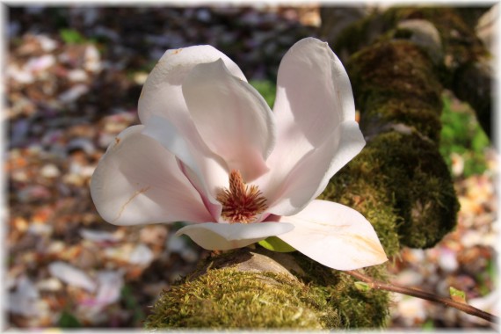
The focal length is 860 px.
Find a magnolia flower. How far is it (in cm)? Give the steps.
Pixel: (241, 156)
Edges: (114, 141), (344, 164)
Apparent span = √((344 − 114)² + (164 − 141)²) = 231 px
Physical span ≈ 11.3 cm
Distance from the camera = focal length × physical span ÷ apparent span = 860 × 11.3 ÷ 231 = 42.1 cm
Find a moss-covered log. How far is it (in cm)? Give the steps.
Pixel: (362, 184)
Edges: (249, 326), (444, 49)
Apparent span = √((444 − 249)² + (326 − 49)²) = 339 px
Physical span ≈ 19.2 cm
Distance from the camera = focal length × physical span ÷ apparent span = 860 × 19.2 ÷ 339 = 48.7 cm
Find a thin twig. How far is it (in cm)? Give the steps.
Pixel: (424, 296)
Edges: (343, 272), (497, 319)
Apparent span = √((497 − 343)² + (319 − 272)²) = 161 px
Physical span ≈ 8.1 cm
Distance from the camera = focal length × physical span ÷ apparent span = 860 × 8.1 ÷ 161 = 43.3 cm
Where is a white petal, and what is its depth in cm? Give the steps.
Pixel: (309, 124)
Edges: (295, 212), (322, 43)
Apparent span = √((322 − 295)² + (212 − 43)²) = 171 px
Physical span ≈ 8.6 cm
Distance from the camera = focal length × physical span ÷ apparent span = 860 × 8.6 ÷ 171 = 43.3 cm
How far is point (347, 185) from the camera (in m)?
0.479
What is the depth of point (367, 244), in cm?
40.8
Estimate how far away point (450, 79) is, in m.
0.667
